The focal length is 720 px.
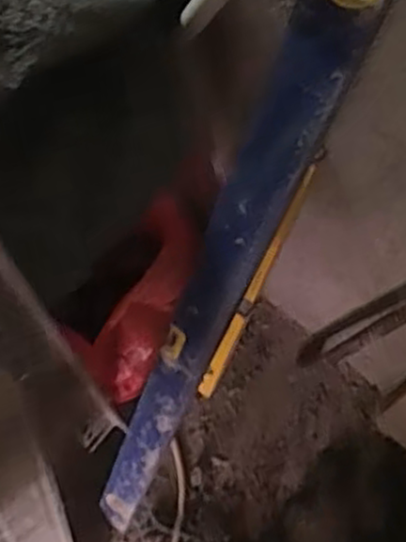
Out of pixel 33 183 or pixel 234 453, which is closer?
pixel 33 183

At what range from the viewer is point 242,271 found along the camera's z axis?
60.6 cm

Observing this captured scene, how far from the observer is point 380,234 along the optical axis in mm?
743

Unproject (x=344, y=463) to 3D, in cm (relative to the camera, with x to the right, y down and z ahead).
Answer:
(21.7, 28.8, 112.3)

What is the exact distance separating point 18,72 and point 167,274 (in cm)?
41.0

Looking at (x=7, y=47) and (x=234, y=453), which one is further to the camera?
(x=234, y=453)

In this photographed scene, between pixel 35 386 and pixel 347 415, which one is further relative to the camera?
pixel 347 415

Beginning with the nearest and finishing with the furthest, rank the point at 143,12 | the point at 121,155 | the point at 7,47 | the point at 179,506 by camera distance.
the point at 7,47 → the point at 143,12 → the point at 121,155 → the point at 179,506

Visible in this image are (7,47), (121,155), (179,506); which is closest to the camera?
(7,47)

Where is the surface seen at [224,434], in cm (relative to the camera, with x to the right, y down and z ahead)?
(3.5, 24.7, 114.9)

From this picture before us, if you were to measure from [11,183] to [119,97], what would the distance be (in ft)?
0.341

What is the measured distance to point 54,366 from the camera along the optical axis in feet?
1.710

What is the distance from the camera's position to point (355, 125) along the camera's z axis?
597 mm

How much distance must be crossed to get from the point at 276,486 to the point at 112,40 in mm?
811

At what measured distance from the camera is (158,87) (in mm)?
550

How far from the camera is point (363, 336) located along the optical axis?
0.851 m

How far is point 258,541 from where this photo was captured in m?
1.099

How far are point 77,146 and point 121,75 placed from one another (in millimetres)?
61

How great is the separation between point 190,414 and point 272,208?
67.8 cm

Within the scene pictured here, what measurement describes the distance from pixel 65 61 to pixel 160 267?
1.176 feet

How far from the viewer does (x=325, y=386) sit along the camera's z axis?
3.813 ft

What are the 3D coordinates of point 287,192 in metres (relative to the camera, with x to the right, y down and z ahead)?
(0.060, -0.057, 0.511)

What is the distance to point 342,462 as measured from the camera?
1.123 meters
